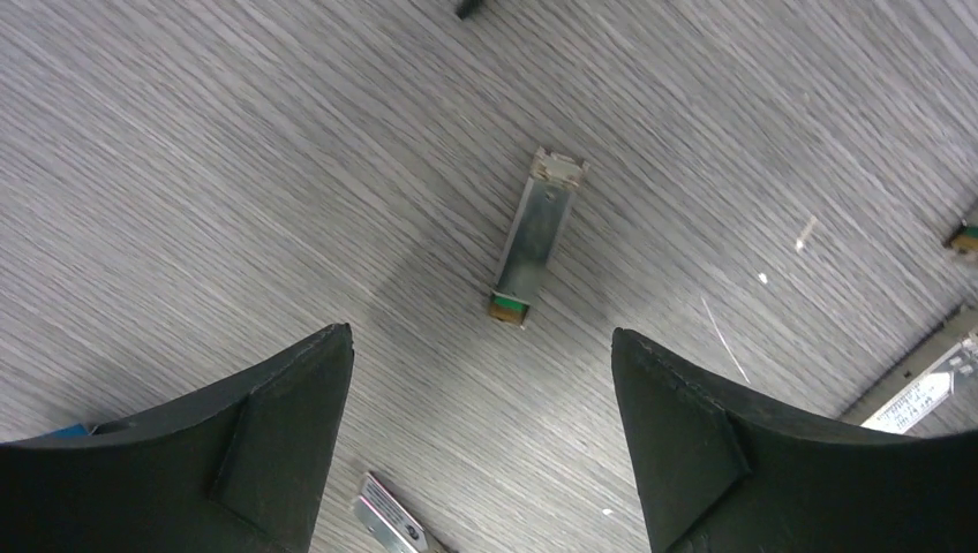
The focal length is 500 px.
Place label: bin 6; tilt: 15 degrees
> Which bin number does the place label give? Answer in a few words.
Bin 6
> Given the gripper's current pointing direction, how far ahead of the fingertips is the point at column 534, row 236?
0.7 in
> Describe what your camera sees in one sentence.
Two dark gripper fingers reach over a grey, wood-grained surface with a small, narrow grey piece with a green and brown end between them and other small parts around the edges.
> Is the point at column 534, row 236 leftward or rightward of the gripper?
right
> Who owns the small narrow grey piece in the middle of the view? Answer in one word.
Unknown
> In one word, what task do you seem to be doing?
Grasping
